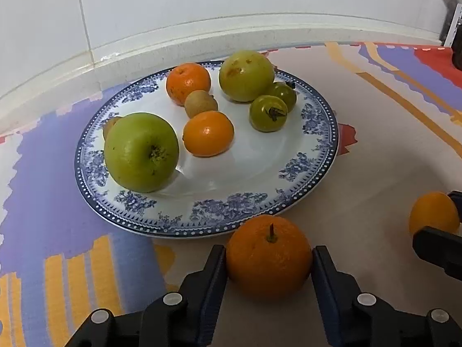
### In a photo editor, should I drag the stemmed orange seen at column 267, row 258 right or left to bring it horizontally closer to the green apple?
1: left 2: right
1: left

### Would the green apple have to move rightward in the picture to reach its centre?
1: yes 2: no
1: yes

